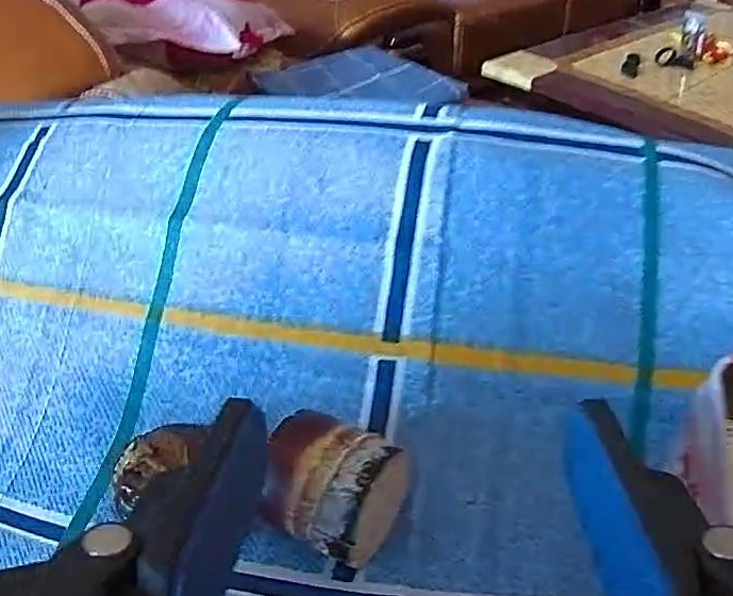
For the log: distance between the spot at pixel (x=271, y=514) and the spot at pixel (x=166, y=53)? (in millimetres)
1216 mm

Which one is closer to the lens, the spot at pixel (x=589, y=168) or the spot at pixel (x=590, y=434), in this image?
the spot at pixel (x=590, y=434)

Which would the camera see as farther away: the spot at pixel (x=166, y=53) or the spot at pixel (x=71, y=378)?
the spot at pixel (x=166, y=53)

